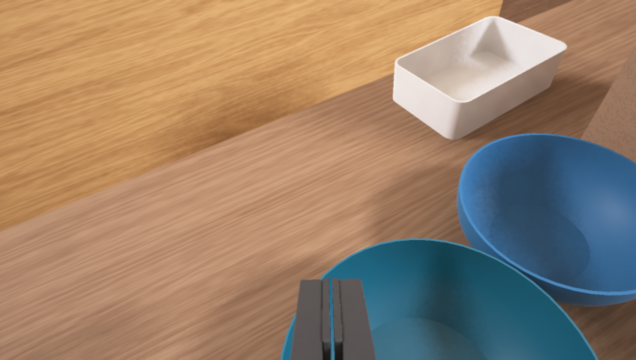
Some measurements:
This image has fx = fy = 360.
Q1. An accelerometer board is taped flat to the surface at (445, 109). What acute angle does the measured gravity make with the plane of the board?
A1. approx. 0 degrees

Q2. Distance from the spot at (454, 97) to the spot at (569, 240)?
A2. approx. 6.8 in

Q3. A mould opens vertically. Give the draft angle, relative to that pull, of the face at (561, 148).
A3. approx. 6 degrees

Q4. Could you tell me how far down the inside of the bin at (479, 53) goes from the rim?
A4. approx. 1.5 in

